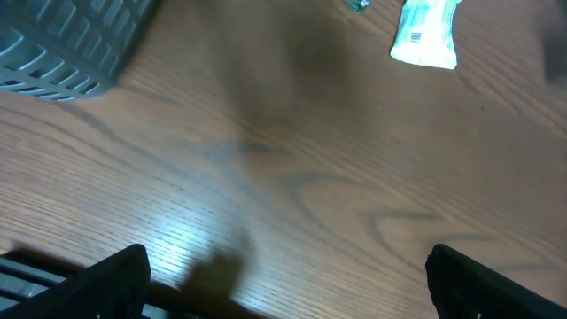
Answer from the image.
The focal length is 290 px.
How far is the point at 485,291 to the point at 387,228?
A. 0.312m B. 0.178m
A.
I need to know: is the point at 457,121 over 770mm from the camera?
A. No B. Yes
A.
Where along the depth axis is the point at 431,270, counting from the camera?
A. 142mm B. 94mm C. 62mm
B.
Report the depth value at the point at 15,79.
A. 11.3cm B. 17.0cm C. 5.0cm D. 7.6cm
B.
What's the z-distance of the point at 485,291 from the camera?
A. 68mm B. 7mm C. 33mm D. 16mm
A.
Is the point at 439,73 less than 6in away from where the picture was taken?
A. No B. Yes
A.
